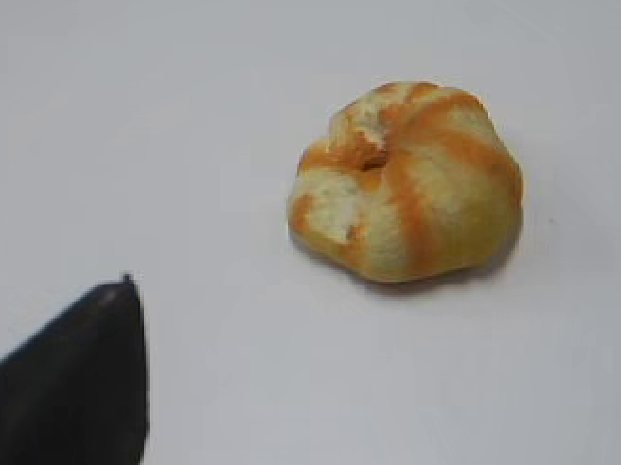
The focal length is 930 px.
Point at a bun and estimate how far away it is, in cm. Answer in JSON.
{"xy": [406, 182], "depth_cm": 40.1}
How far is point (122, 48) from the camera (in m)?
0.525
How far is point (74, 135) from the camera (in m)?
0.480
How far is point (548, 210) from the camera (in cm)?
44.2
